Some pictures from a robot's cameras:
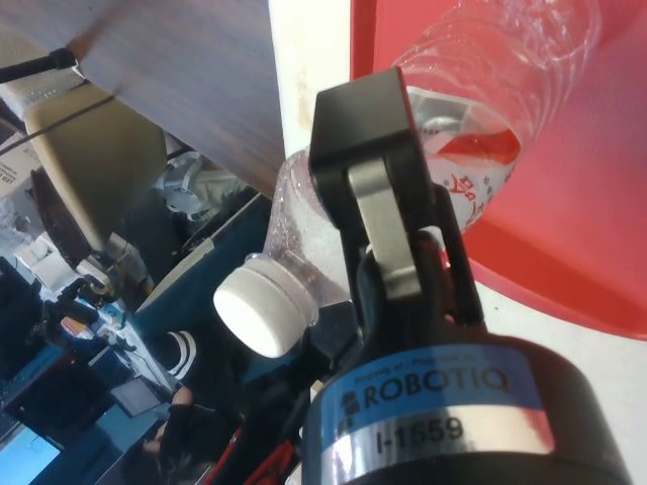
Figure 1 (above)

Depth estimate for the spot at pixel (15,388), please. around 262 centimeters
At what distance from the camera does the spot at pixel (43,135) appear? around 148 centimeters
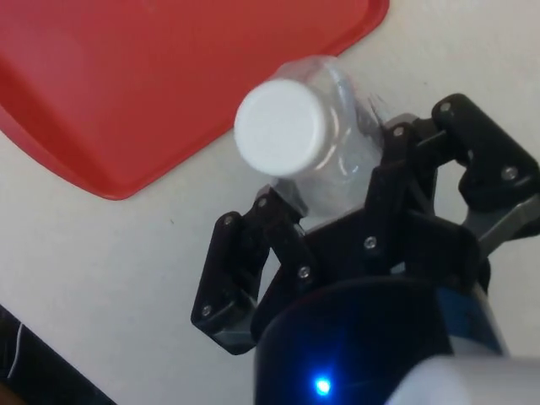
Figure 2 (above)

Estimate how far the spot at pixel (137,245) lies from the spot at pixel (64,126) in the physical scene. around 15 centimeters
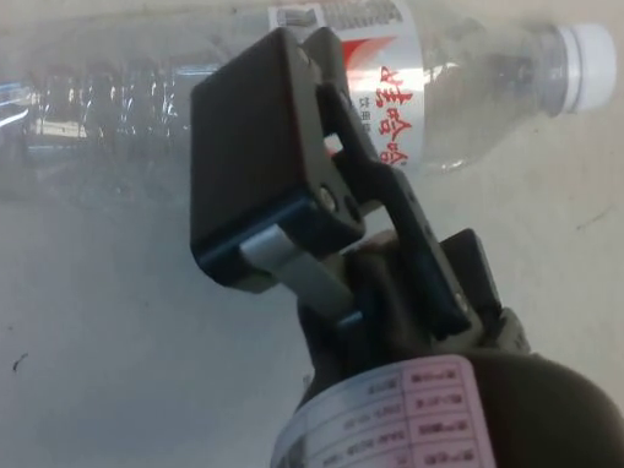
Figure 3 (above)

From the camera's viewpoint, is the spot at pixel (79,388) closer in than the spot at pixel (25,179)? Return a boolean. false
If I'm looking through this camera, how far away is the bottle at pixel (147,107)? around 25 centimeters
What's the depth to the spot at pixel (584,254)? around 38 centimeters
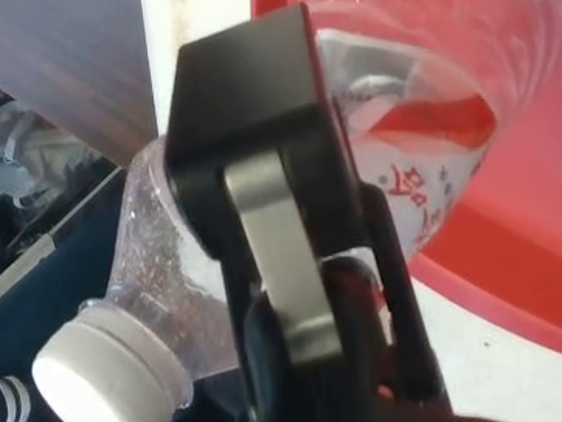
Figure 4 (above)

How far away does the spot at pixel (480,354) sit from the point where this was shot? around 53 centimeters
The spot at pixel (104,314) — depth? around 22 centimeters
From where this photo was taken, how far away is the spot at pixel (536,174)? around 41 centimeters
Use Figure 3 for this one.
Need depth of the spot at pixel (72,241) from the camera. around 35 centimeters
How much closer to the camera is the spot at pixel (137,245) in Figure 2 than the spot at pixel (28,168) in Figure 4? 158 centimeters
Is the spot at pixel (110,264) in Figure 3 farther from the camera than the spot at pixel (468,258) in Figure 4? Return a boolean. false
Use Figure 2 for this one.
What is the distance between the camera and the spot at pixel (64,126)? around 52 centimeters
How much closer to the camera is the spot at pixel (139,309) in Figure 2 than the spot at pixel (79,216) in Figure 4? 149 centimeters
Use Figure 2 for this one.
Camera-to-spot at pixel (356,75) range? around 46 centimeters
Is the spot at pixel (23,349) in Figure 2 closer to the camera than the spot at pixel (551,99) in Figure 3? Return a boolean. false
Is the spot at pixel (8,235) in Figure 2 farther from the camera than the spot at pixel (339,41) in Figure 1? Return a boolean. true
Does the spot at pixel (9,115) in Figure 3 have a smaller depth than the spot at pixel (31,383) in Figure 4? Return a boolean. true
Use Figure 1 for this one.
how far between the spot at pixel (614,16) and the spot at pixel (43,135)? around 145 centimeters
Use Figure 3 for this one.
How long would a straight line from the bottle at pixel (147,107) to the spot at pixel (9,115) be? around 4 centimeters
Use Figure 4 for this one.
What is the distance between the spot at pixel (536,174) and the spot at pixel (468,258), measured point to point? around 5 centimeters
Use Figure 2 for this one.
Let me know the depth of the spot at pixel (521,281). around 55 centimeters
